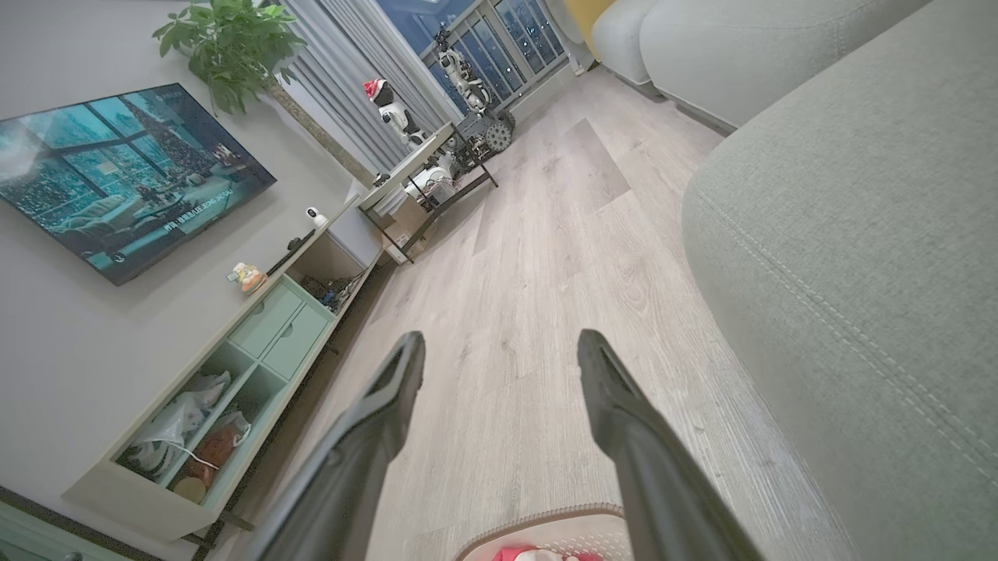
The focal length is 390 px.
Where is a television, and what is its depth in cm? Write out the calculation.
Position in the image: (132, 174)
Edge pixels: (80, 103), (177, 246)
Size in the image = sqrt((177 - 80)^2 + (246 - 103)^2) = 173 px
True size ≈ 80.7 cm
Depth = focal length * true size / size in the image = 390 * 80.7 / 173 = 181.9 cm
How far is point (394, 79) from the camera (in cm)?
332.7
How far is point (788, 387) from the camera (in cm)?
25.3
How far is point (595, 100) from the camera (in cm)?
234.6
